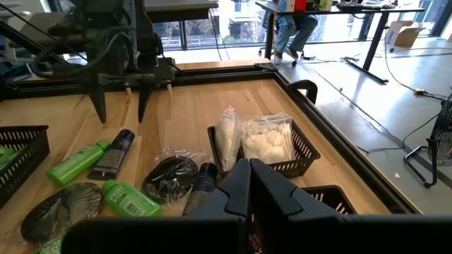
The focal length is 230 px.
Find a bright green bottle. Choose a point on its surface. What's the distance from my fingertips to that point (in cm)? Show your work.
Where the fingertips would meet: pixel (252, 166), depth ~ 10.9 cm
Bright green bottle: pixel (80, 161), depth ~ 37.0 cm
Forward = object depth - fingertip depth = 37.0 - 10.9 = 26.1 cm
Right of the fingertips ~ -25.4 cm
Down from the fingertips ~ 3.7 cm
Distance = sqrt(forward**2 + right**2 + down**2) = sqrt(26.1**2 + (-25.4)**2 + 3.7**2) = 36.6 cm
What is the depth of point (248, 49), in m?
3.49
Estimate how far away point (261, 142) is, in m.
0.36
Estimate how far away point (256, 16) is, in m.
3.30
